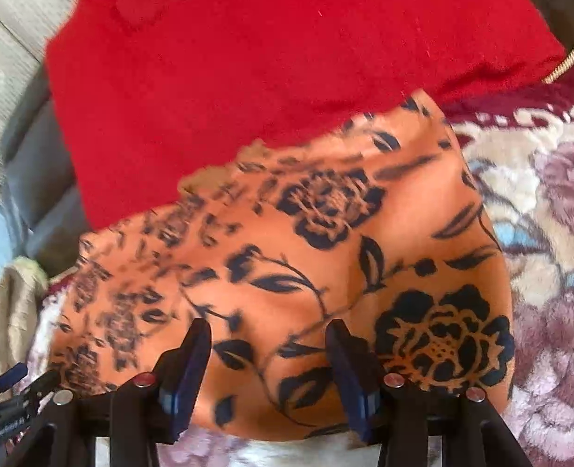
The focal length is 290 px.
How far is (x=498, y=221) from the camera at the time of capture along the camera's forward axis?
0.155m

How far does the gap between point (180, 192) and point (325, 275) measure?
25.0cm

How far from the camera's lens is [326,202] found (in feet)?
0.630

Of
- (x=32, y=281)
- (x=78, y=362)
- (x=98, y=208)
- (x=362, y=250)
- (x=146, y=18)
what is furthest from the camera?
(x=32, y=281)

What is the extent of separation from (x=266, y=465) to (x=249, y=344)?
68mm

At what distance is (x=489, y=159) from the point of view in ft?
0.618

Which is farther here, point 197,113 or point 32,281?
point 32,281

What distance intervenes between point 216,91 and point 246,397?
1.222 feet

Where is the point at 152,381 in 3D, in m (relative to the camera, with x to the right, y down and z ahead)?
(-0.038, 0.043, 0.068)

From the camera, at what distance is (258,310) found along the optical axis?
14.8 centimetres

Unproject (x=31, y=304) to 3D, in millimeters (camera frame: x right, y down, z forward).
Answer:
(-617, 165, 470)

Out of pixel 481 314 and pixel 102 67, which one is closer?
pixel 481 314

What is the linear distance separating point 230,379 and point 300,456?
5.4 cm

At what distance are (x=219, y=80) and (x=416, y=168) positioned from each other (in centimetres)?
30.5

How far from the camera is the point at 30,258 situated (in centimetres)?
57.6

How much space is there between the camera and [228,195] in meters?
0.243

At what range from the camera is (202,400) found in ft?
0.404

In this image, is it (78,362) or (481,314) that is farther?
(78,362)

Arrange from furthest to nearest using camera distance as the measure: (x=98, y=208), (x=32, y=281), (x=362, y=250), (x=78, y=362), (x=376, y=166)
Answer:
(x=32, y=281) > (x=98, y=208) > (x=78, y=362) > (x=376, y=166) > (x=362, y=250)

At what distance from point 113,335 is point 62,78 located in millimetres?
546

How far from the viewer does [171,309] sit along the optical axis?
17.8 centimetres

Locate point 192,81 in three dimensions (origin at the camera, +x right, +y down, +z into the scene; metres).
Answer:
(-0.133, -0.225, 0.361)

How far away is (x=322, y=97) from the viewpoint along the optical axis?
318 millimetres
